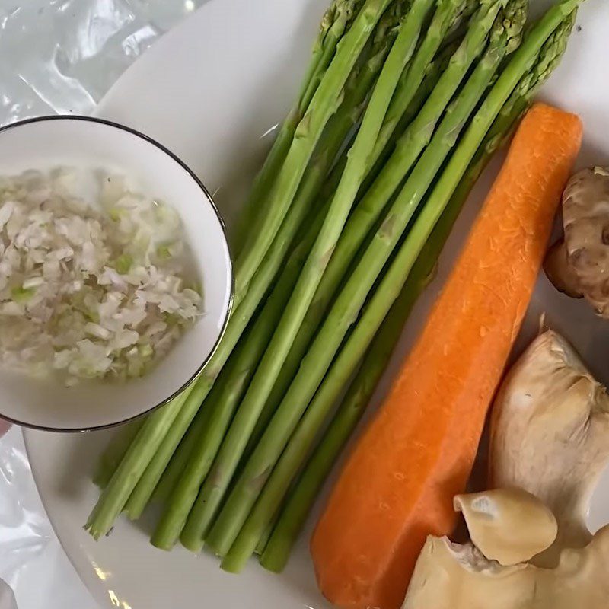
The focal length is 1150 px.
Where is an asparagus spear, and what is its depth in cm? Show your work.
Position in the image: (382, 346)
Edges: (264, 563), (557, 30)
Span in pixels = sqrt((557 - 264)**2 + (563 - 30)**2) = 608 px
Real span ~ 21.7 cm
Distance = focal length * real span / span in pixels = 1150 * 21.7 / 608 = 41.0 cm
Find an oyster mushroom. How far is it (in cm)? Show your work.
Position in the image: (508, 524)
Edges: (454, 505), (553, 540)
Span in pixels = sqrt((553 - 454)**2 + (540 - 505)**2) = 105 px
Real span ~ 3.5 cm
Distance = focal length * real span / span in pixels = 1150 * 3.5 / 105 = 38.3 cm
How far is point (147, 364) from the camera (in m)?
0.379
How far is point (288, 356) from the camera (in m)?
0.405
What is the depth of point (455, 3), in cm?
39.0
